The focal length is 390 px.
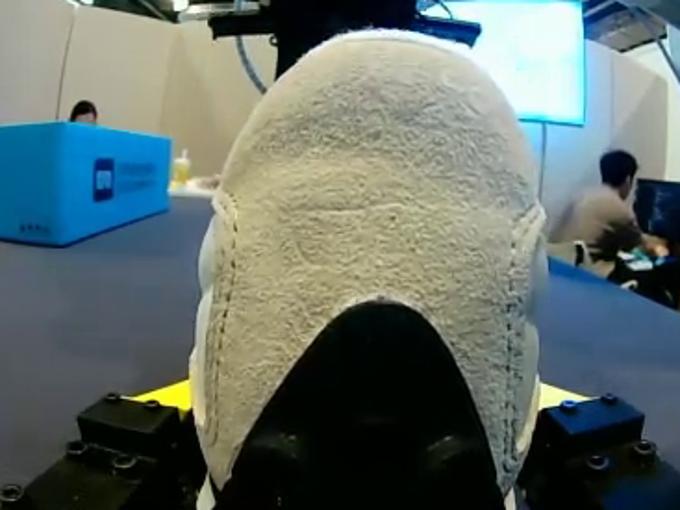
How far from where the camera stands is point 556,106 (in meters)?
1.516

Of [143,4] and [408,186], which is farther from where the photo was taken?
[143,4]

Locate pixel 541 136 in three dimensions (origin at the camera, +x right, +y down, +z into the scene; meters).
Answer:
(0.991, -0.575, 1.682)

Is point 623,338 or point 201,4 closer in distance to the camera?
point 623,338

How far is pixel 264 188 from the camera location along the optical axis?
0.083m

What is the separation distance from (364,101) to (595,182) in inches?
94.94

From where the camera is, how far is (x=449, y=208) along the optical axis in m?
0.078

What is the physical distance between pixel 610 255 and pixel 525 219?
208.8 cm

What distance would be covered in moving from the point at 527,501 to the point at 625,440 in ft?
0.095

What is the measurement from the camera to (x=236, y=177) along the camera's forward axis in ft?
0.283

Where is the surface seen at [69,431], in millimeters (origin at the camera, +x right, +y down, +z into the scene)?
(-106, 70, 115)

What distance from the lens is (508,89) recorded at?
5.342 feet

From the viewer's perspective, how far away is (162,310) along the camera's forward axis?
9.77 inches

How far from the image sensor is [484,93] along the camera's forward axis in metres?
0.081

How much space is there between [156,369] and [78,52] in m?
2.671

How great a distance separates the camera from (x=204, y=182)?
1906 mm

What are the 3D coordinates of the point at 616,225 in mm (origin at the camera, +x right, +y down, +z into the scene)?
(1367, -126, 1596)

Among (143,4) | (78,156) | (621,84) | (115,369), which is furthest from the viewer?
(143,4)

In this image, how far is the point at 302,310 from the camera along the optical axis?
0.076 metres

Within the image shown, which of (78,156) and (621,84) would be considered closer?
(78,156)

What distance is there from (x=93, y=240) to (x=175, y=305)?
0.809 ft

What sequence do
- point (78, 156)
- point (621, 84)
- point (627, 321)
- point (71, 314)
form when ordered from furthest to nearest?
point (621, 84) > point (78, 156) > point (627, 321) > point (71, 314)

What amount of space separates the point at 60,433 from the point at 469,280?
6.06 inches
